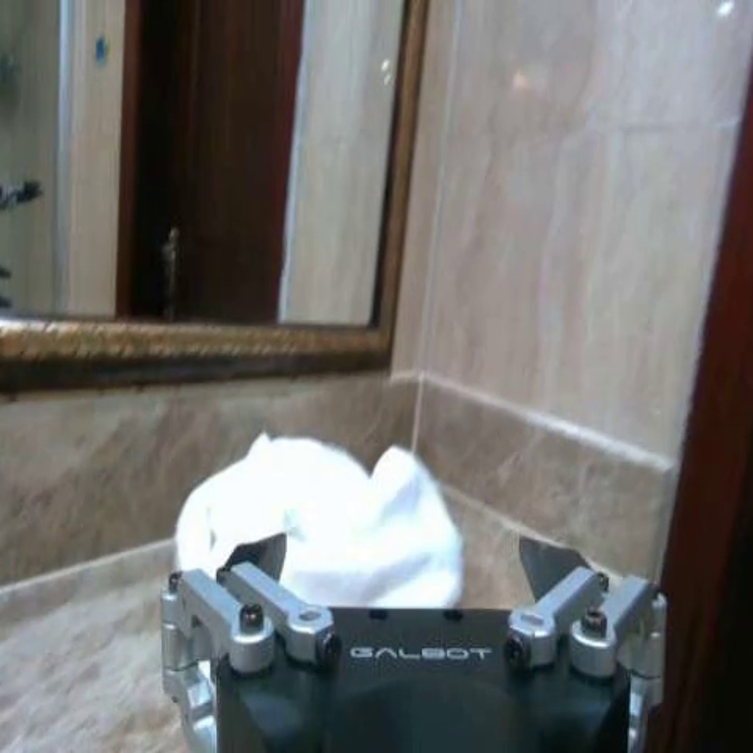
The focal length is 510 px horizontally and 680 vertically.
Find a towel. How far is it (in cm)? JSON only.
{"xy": [327, 516], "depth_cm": 47.9}
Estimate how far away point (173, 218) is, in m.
1.412
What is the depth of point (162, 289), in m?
1.460
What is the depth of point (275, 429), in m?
0.610
